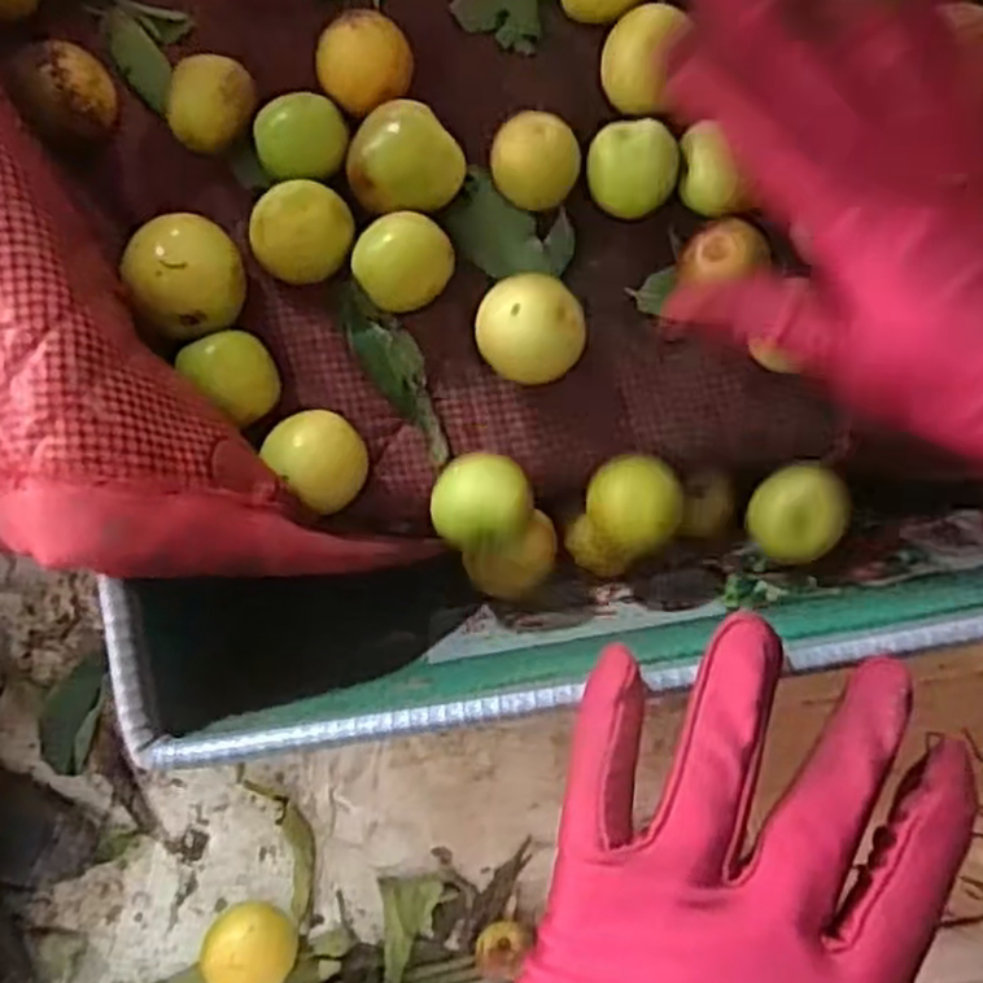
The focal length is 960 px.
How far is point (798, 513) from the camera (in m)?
0.358
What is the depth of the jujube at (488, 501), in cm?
34.5
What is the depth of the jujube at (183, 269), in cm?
33.6
